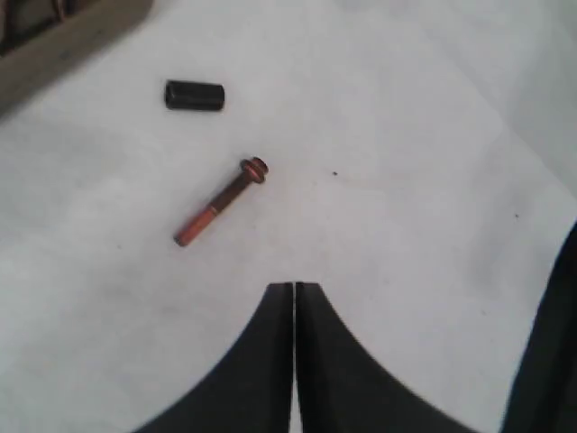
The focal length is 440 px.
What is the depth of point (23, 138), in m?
0.253
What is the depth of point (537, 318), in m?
0.424
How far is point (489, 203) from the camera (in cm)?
42.1
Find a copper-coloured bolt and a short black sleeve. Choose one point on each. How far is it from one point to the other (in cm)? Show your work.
Copper-coloured bolt: at (221, 202), depth ≈ 28.9 cm
Short black sleeve: at (195, 94), depth ≈ 28.9 cm
Offset in the image plane ≈ 7.2 cm
Depth offset = 28.9 − 28.9 = 0.0 cm
Straight-line distance = √(offset in the image plane² + depth offset²) = √(7.2² + 0.0²) = 7.2 cm
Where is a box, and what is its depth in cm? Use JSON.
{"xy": [64, 36], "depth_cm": 21.8}
